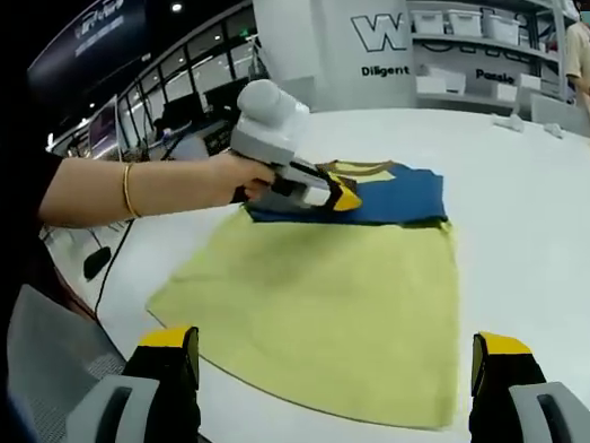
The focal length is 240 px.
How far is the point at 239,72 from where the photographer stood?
3194 millimetres

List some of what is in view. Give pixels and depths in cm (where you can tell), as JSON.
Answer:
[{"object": "shelves", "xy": [465, 50], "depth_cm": 151.0}, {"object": "person", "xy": [587, 60]}]

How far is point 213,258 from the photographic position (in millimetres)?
334

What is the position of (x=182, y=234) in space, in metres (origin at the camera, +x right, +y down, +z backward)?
(-0.218, 0.024, -0.422)

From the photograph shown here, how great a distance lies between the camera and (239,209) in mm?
426

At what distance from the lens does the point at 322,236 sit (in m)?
0.31

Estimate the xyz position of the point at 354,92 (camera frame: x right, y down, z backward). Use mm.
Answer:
(634, -1483, -2375)

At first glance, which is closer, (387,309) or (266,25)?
(387,309)

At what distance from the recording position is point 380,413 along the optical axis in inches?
4.94

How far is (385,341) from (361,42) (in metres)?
2.82

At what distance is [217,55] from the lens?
314.5 cm

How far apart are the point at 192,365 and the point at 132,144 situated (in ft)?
21.76

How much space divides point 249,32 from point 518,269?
158.29 inches

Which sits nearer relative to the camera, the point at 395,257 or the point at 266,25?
the point at 395,257

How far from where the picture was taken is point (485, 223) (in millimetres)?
248

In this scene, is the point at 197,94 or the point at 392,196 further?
the point at 197,94

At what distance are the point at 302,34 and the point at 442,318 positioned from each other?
2730mm

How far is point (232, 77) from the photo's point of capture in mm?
3267
